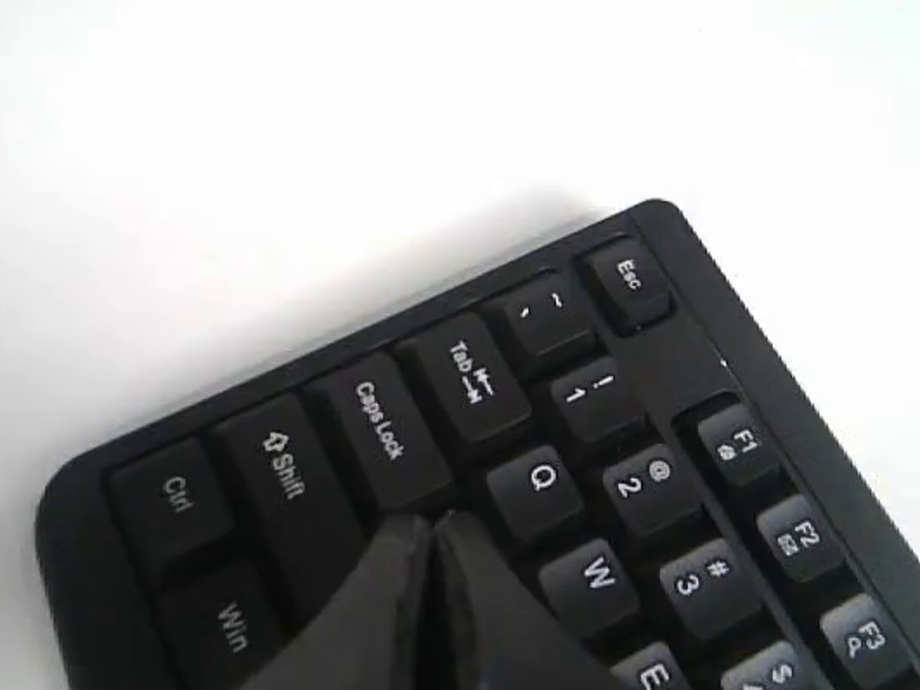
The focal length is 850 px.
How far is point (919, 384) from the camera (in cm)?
18.7
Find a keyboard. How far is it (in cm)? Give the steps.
Location: (591, 397)
Opposite edges: (81, 457), (895, 529)
Apparent span = sqrt((895 - 81)**2 + (529 - 457)**2) = 817 px
True span ~ 14.7 cm
Depth = focal length * true span / apparent span = 850 * 14.7 / 817 = 15.3 cm
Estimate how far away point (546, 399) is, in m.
0.16
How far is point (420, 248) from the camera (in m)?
0.19
